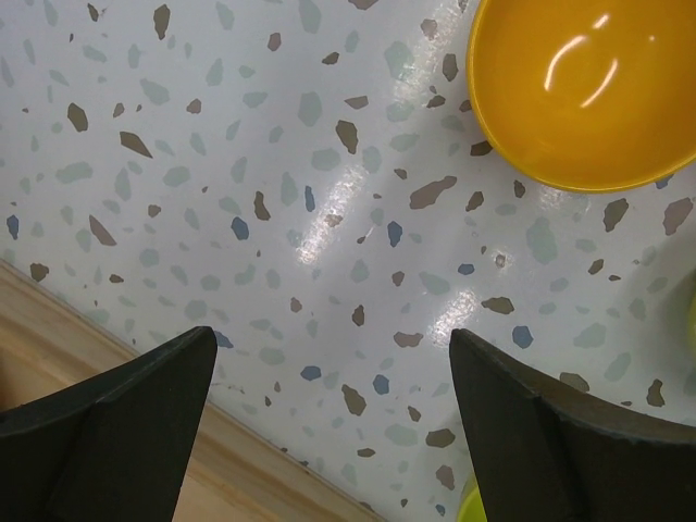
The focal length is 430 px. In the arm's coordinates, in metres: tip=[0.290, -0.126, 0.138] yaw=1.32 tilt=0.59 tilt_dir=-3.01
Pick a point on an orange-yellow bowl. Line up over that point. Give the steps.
Orange-yellow bowl: at (587, 87)
Where the gripper would land: (389, 245)
Gap right in the image ≈ 0.099 m
Gap up in the image ≈ 0.090 m
Image right, in the arm's axes = (cos(yaw), sin(yaw)) = (cos(1.32), sin(1.32)) = (0.248, 0.969)
Image up, in the arm's axes = (-sin(yaw), cos(yaw)) = (-0.969, 0.248)
Move = gap right · image right + gap up · image up = 0.099 · (0.248, 0.969) + 0.090 · (-0.969, 0.248) = (-0.063, 0.118) m
Target = tip + move = (0.290, -0.126) + (-0.063, 0.118) = (0.227, -0.008) m
Distance to move = √((-0.063)² + 0.118²) = 0.134 m
Lined up to begin with (within 0.02 m)? 0.134 ≥ 0.02, so no
